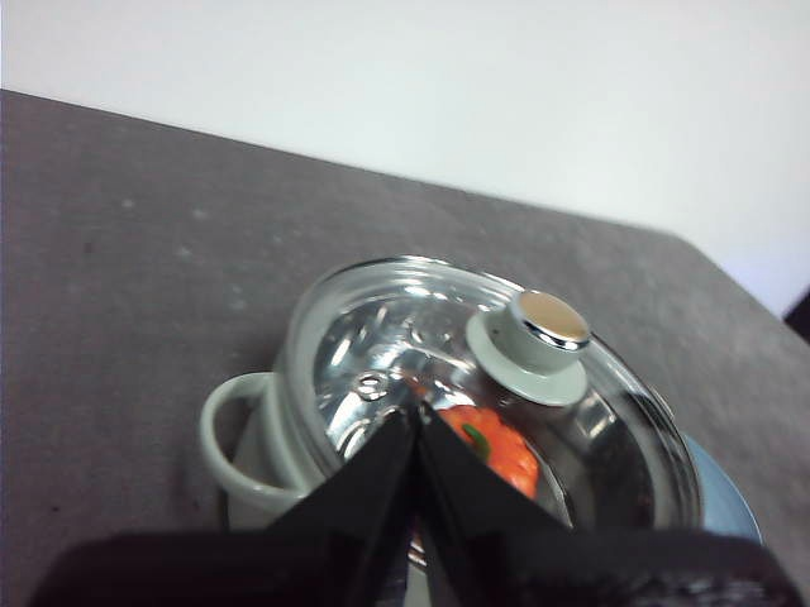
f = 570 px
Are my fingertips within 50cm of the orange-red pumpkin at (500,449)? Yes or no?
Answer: yes
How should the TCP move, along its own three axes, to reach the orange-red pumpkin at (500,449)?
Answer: right: 5.0cm, then down: 12.3cm, then forward: 16.6cm
